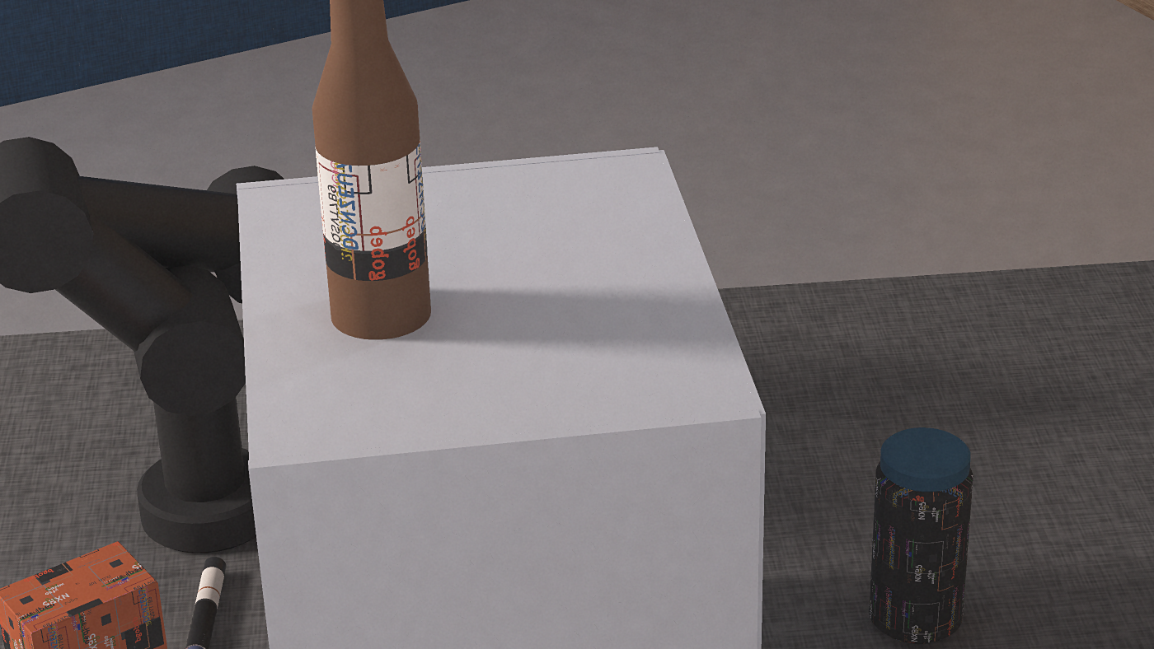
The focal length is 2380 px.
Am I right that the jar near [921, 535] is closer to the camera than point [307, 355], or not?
no
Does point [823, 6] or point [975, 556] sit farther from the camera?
point [823, 6]
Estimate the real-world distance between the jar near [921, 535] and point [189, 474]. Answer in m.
0.56 metres
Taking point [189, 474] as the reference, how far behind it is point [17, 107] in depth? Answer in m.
2.76 metres
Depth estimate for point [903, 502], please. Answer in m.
1.66 metres
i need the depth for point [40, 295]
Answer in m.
3.96 metres
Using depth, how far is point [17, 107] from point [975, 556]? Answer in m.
3.15 metres
